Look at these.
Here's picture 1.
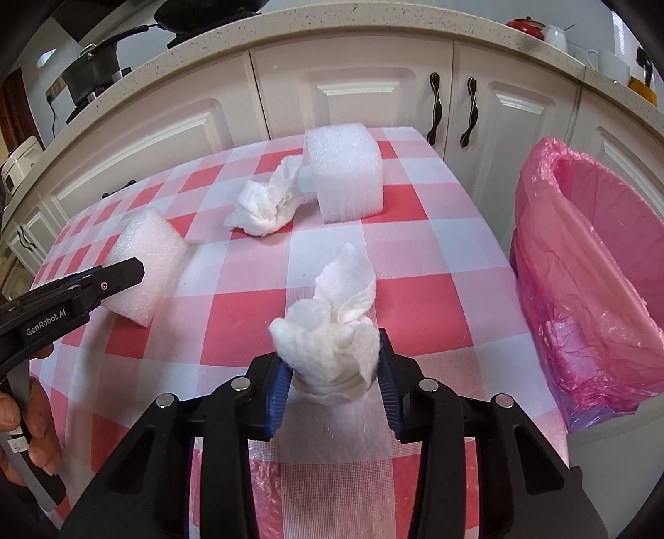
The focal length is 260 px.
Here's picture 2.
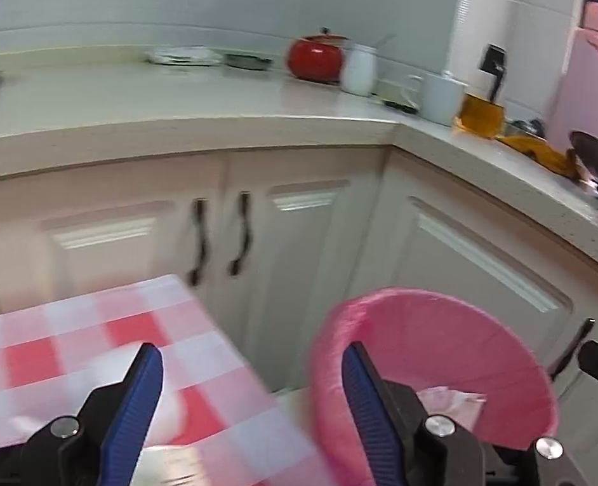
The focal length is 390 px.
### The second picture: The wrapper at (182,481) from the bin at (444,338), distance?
They're about 33.3 cm apart.

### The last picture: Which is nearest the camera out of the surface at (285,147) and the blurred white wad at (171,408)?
the blurred white wad at (171,408)

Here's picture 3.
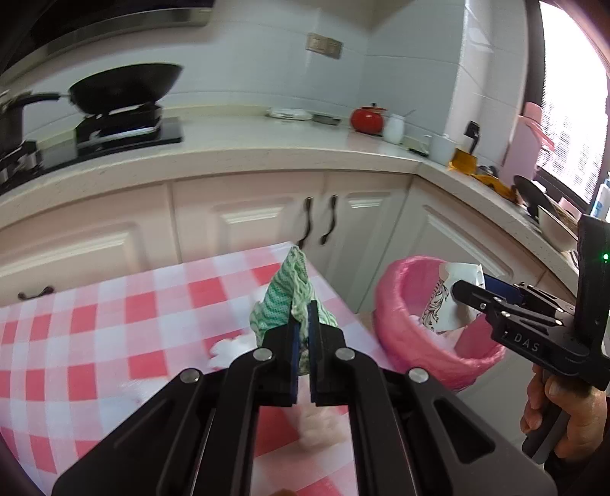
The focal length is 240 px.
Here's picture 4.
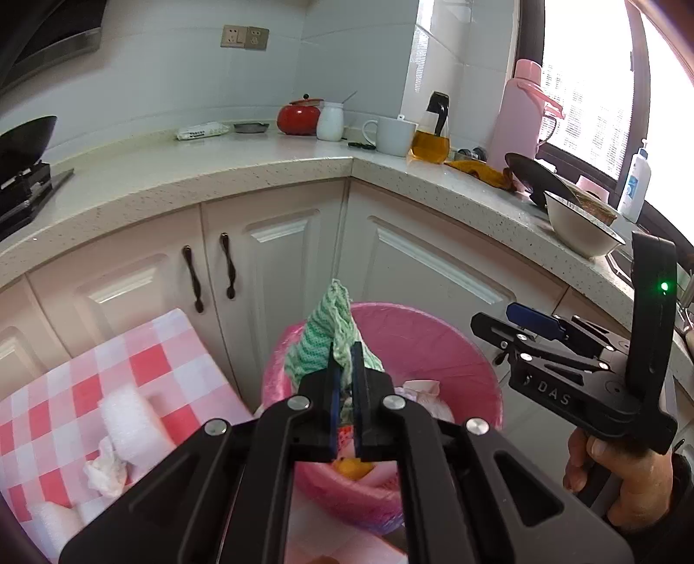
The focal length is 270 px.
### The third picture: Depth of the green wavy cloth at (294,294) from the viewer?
The camera is 11.5 cm from the green wavy cloth at (294,294).

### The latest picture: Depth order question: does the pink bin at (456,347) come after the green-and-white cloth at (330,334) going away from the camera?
Yep

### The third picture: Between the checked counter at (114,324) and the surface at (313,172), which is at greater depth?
The surface at (313,172).

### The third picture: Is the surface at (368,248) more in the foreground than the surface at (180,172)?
Nope

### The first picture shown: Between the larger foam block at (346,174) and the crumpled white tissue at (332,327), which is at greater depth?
It would be the larger foam block.

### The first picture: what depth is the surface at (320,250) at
Close to 19.1 cm.

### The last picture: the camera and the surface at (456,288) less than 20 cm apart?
Nope

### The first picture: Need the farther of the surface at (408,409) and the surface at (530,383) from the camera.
The surface at (530,383), by depth.

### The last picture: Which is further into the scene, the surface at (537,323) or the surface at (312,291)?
The surface at (312,291) is more distant.

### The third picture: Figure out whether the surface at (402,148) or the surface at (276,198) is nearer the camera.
The surface at (276,198) is closer to the camera.

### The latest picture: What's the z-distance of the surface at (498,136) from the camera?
It's roughly 56.0 cm from the lens.

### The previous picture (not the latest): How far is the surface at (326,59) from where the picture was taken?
Depth: 76.7 cm.

